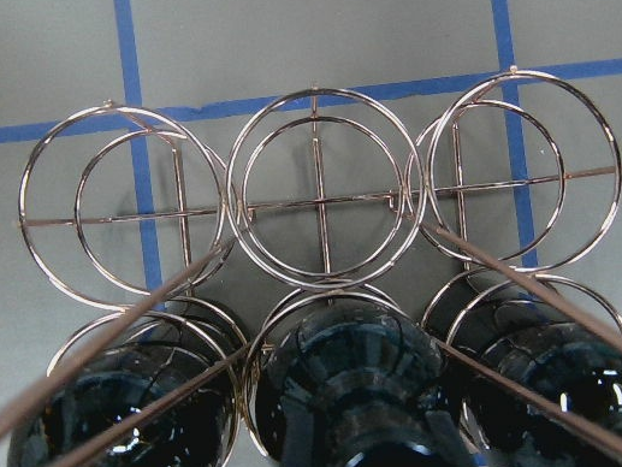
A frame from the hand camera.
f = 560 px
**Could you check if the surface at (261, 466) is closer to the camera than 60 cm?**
Yes.

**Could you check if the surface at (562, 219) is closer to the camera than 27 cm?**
No.

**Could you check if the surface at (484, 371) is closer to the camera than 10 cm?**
No.

